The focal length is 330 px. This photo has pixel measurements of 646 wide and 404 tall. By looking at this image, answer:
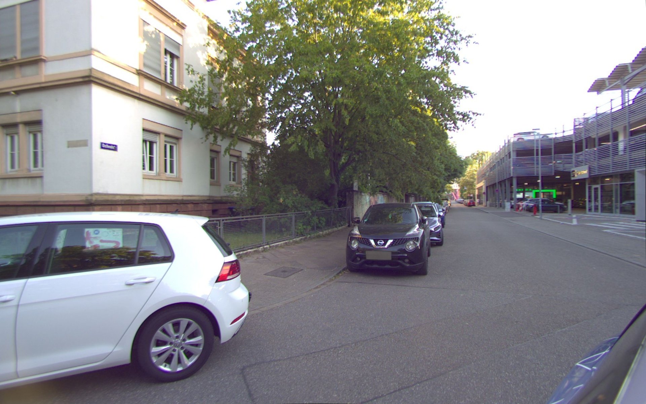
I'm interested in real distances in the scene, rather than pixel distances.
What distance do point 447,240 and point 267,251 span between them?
706 centimetres

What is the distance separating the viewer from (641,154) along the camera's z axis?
22.0 m

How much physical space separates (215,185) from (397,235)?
1222 cm

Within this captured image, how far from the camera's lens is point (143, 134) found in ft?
39.0

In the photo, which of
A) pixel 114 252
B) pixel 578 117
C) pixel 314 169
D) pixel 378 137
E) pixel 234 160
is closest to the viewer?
pixel 114 252

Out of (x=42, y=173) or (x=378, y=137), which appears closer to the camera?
(x=42, y=173)

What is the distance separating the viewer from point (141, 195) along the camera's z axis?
37.5ft

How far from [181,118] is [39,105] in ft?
14.4

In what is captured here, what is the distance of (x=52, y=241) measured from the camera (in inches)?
107

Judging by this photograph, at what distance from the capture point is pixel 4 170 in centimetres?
1109

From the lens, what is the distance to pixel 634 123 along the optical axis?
82.1 feet

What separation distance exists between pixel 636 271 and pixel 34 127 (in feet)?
55.2

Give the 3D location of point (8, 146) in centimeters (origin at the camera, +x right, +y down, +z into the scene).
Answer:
(-1034, -165, 1115)

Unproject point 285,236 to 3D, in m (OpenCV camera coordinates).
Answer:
(-1.17, 1.31, 11.72)

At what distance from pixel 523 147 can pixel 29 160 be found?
52.1 metres

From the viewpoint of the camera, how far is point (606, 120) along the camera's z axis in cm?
2659

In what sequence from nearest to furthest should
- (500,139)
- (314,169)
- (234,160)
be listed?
(314,169), (234,160), (500,139)

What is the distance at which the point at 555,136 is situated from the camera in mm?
40280

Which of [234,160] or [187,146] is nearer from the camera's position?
[187,146]

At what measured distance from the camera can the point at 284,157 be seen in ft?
57.0

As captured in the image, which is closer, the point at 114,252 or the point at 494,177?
the point at 114,252

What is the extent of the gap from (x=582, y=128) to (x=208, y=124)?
32845 mm

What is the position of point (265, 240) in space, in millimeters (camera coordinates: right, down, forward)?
(-1648, 1260, 10410)
